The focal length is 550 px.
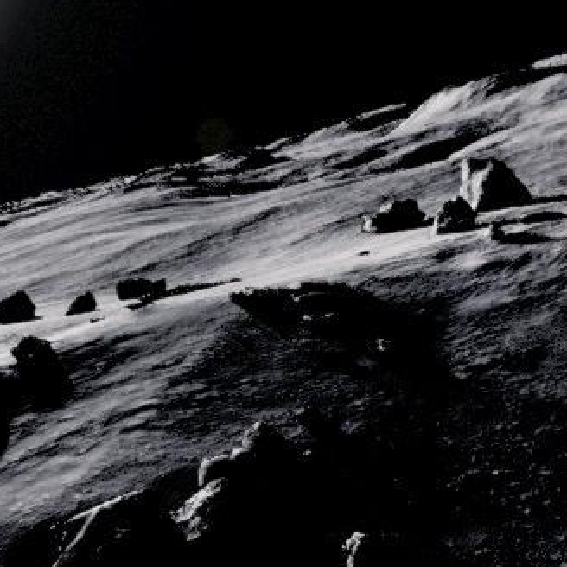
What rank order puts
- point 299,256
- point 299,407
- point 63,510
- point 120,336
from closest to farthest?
point 63,510 → point 299,407 → point 120,336 → point 299,256

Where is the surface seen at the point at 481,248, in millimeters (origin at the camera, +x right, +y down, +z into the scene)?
(7965, -1508, 21652)

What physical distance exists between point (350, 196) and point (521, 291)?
6091cm

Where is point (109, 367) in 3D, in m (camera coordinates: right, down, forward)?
(-4.46, 2.03, 15.29)

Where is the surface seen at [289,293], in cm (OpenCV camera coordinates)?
(24, 18, 1786)

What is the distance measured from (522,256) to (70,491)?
1540 cm

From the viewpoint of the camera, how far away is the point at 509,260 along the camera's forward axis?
18.9 meters

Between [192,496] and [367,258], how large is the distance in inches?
672

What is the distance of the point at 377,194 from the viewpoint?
71.5 m

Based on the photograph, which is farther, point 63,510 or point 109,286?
point 109,286

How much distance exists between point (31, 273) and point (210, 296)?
69.2 meters

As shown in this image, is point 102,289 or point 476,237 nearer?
point 476,237

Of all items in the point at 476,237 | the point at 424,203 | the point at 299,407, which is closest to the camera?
the point at 299,407

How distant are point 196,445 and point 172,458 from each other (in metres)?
0.51

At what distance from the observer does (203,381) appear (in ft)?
43.5

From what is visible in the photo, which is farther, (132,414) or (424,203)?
(424,203)

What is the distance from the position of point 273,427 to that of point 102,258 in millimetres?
72513

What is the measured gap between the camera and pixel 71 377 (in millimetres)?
15234

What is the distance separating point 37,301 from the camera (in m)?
60.3

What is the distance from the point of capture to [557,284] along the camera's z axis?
15.9 m

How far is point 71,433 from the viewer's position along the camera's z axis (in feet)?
39.9

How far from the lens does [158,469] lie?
10.4 meters

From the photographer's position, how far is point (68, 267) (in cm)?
7826
